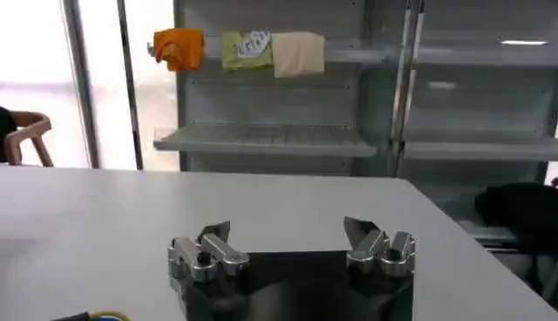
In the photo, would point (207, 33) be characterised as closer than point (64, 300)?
No

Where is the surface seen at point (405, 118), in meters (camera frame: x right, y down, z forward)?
(0.434, -0.168, 1.011)

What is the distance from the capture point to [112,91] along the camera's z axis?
1729 millimetres

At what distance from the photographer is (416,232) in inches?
16.46

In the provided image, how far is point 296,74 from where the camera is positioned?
1082 millimetres

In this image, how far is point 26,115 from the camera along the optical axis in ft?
5.411

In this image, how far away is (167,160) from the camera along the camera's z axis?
181.0 cm

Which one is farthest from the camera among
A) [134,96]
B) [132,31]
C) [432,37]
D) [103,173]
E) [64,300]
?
[132,31]

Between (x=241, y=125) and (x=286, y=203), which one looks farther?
(x=241, y=125)

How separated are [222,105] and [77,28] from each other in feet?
3.282

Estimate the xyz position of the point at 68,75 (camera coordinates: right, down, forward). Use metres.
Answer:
(-1.293, -0.547, 1.725)

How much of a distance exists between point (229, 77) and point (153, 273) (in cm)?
126.8

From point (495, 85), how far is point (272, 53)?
1.154m

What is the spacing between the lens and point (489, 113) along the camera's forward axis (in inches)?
57.54

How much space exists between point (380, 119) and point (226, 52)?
65.7 cm

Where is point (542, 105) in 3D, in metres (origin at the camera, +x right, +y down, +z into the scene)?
(1.315, -0.308, 1.444)

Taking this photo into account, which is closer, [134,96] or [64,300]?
[64,300]

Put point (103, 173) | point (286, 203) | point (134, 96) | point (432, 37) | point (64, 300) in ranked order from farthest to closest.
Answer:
point (432, 37) → point (134, 96) → point (103, 173) → point (286, 203) → point (64, 300)

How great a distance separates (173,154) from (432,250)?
167.5 centimetres

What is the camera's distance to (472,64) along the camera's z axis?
1092 mm

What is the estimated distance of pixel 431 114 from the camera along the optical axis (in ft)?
4.799

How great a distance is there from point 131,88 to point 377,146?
0.963 meters

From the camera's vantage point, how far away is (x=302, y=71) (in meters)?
1.075
